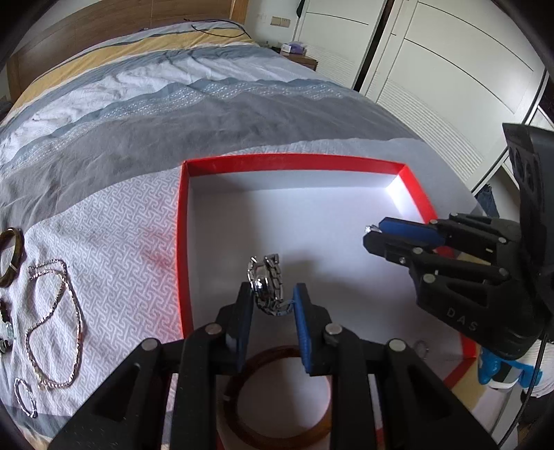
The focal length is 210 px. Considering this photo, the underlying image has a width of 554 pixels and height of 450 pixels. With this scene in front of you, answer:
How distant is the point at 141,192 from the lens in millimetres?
153

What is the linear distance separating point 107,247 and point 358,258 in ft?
0.649

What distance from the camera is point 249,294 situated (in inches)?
4.08

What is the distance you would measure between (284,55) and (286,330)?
5.299 ft

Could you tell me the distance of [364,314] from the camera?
0.459 ft

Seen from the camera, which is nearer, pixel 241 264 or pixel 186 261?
pixel 186 261

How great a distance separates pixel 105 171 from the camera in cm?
16.0

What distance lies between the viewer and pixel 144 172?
16.5 centimetres

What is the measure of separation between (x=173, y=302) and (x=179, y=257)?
1.54 inches

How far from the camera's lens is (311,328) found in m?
0.077

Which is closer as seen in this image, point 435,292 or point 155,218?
point 435,292

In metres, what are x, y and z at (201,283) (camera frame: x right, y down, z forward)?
(-0.046, 0.032, 0.128)

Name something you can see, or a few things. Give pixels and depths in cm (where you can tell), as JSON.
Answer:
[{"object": "bed", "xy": [114, 222], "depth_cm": 13.6}, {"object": "brown bangle", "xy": [277, 398]}, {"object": "chain", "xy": [78, 330]}, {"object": "watch", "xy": [267, 286], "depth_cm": 11.4}, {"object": "red box", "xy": [360, 163], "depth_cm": 16.9}]

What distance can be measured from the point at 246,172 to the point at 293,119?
154mm

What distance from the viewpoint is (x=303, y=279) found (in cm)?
14.5

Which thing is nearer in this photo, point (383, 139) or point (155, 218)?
point (155, 218)

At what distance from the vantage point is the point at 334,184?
189mm

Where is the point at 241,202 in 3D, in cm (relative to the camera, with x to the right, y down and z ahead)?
(-2.5, -2.4, 16.4)
